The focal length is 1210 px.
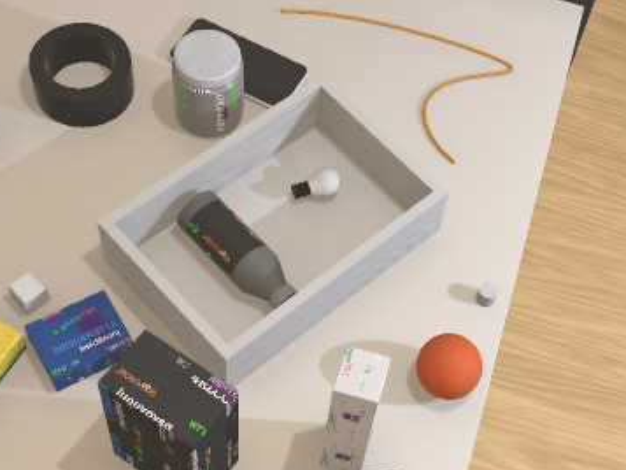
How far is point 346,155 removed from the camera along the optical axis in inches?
53.90

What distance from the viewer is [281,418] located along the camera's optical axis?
1.202 metres

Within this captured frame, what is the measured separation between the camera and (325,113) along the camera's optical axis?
1355 mm

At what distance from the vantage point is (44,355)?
46.98 inches

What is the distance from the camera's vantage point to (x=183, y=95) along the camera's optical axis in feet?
4.325

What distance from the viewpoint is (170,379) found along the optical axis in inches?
40.82

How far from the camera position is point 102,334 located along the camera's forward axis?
1.208m

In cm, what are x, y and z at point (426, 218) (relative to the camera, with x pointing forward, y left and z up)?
(127.2, -12.0, 1.7)

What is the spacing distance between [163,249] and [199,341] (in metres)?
0.147

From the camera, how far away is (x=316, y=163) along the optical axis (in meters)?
1.361

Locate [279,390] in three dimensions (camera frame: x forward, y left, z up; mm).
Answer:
(1217, 33, -156)

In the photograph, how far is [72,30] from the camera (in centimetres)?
138.2

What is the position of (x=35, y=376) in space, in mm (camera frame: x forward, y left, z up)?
(1212, 273, -140)
